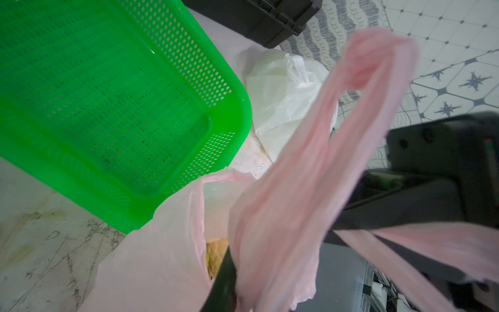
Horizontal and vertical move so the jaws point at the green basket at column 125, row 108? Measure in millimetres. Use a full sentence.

To center the green basket on the tool axis, the gripper moves 192 millimeters left and 19 millimeters up.

